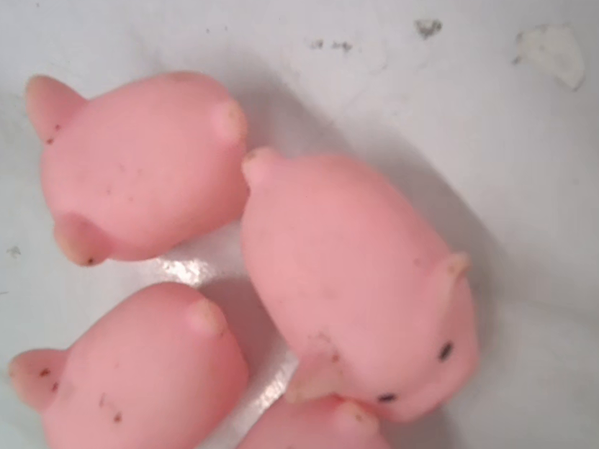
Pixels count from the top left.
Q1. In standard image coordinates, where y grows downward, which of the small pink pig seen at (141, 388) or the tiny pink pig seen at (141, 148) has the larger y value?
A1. the small pink pig

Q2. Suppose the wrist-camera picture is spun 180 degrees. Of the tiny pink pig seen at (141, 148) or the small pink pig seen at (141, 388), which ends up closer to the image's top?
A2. the small pink pig

